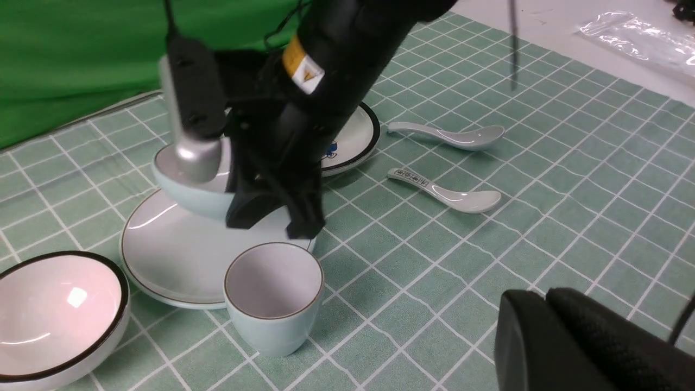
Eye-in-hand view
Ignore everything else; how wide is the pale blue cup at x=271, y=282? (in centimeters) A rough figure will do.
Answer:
7
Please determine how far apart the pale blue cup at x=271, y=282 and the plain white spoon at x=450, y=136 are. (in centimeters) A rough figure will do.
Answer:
33
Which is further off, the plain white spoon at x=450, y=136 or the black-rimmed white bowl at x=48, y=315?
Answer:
plain white spoon
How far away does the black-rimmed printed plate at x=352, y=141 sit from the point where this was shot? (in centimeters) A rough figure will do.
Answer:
60
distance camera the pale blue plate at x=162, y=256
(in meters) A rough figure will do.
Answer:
0.45
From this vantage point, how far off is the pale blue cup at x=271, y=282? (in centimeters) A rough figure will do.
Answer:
40
